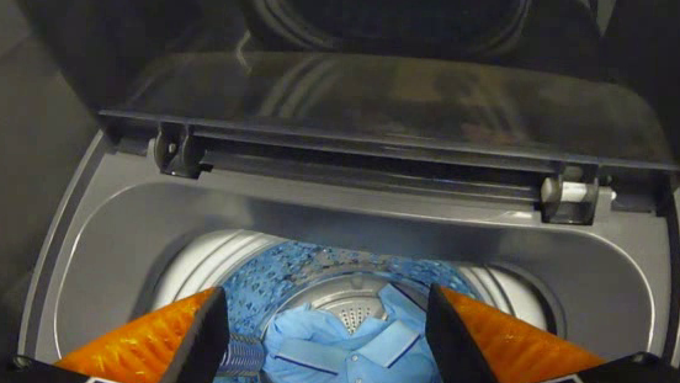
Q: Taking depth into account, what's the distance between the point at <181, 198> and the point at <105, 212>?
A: 54 mm.
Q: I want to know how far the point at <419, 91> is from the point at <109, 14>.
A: 164 mm.
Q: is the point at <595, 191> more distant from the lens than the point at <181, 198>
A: No.
